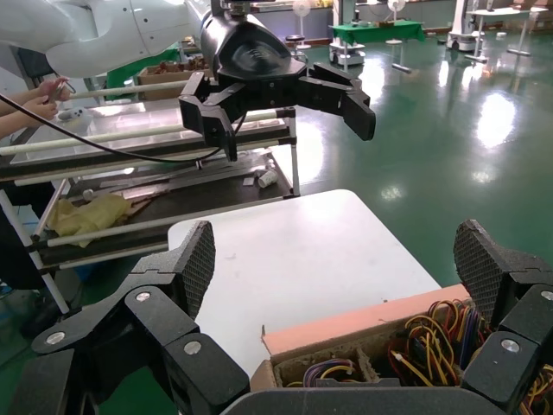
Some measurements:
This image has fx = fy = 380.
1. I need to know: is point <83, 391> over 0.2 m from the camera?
No.
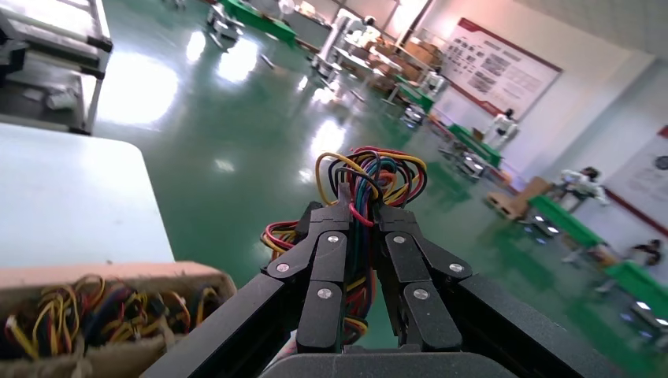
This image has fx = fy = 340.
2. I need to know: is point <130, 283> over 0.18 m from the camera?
Yes.
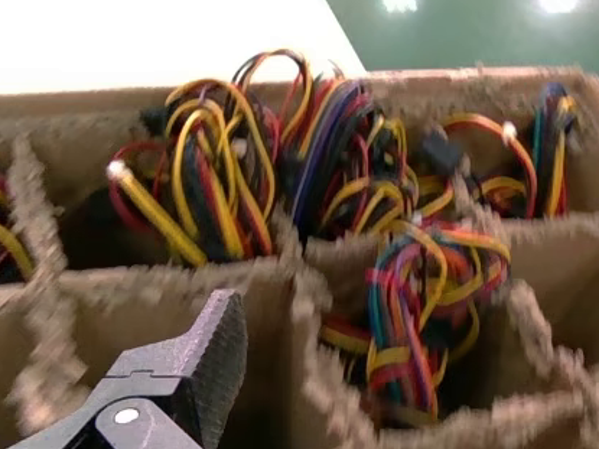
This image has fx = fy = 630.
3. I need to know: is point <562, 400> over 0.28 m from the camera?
No.
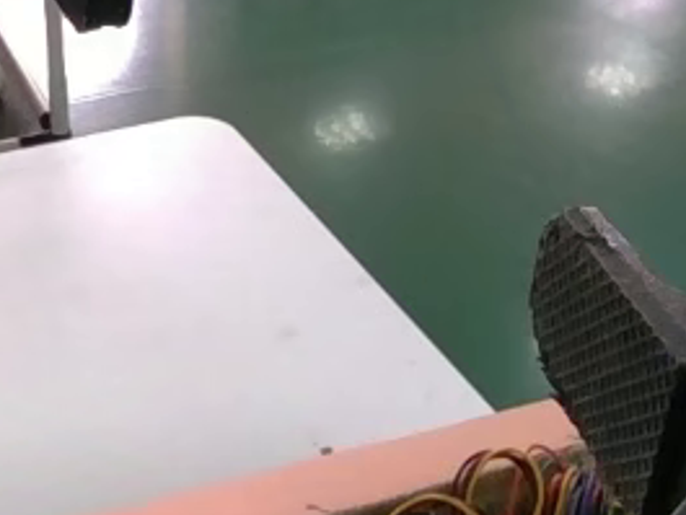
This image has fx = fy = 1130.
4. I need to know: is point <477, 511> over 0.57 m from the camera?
No.
